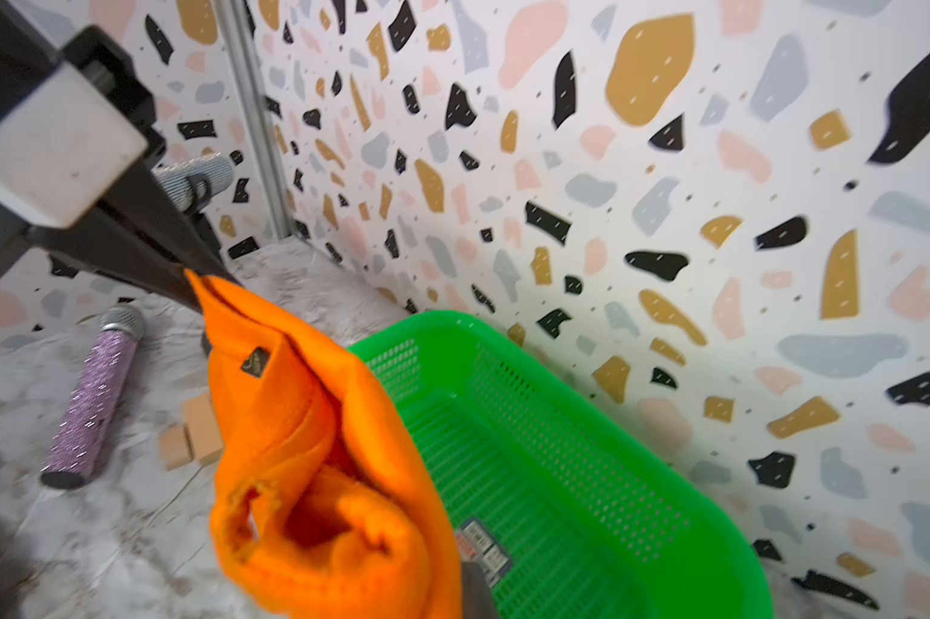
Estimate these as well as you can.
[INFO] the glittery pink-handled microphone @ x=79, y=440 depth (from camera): 40.3 centimetres.
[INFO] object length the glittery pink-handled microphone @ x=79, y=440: 22.3 centimetres.
